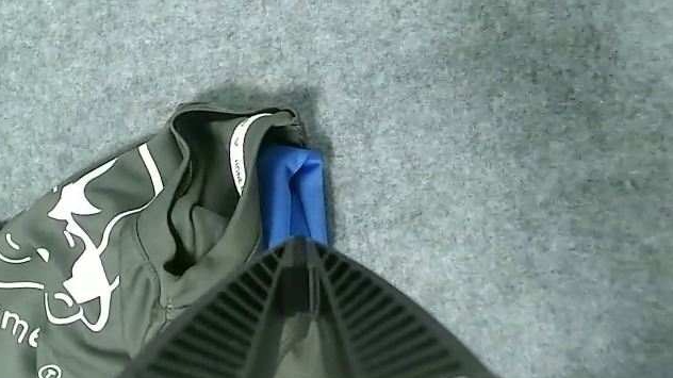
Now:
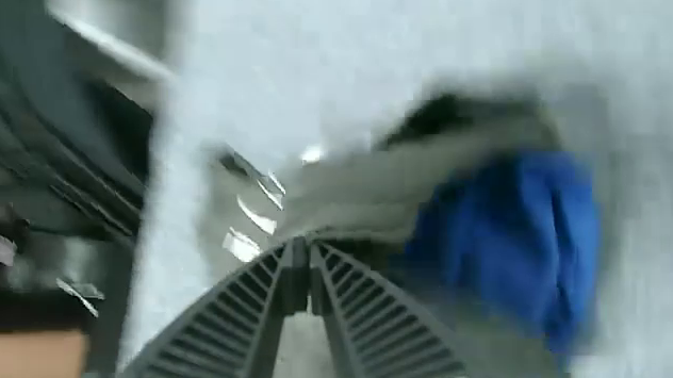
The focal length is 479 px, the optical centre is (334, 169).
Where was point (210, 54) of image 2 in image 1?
out of view
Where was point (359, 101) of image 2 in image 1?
[88, 129]
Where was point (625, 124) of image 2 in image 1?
[333, 125]
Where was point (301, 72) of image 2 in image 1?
[14, 103]
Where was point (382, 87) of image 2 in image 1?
[110, 112]
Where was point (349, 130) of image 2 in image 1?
[85, 162]
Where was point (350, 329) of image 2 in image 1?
on the gripper
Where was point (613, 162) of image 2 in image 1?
[330, 161]
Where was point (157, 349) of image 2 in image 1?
on the gripper
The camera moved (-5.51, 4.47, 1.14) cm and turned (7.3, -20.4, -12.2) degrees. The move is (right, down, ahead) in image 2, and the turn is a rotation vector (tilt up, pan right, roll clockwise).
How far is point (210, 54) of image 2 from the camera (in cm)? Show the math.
Match in image 1: out of view, so can't triangulate
Depth ≈ 43.4 cm
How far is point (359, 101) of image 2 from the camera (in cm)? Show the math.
Match in image 1: (88, 129)
Lens distortion: small
Without the rotation = (88, 129) rotated by (-7.3, 20.4, 12.2) degrees = (283, 163)
Shift in x = 283 - 359 = -76 px
Pixels from centre = 283 - 334 = -51 px
Depth = (focal length · move right - pixels from centre · move ahead) / shift = (479 · (-5.51) - (-51) · 1.14) / (-76) = (-2639.29 - (-58.14)) / (-76) = -2581.15 / (-76) = 34.0 cm
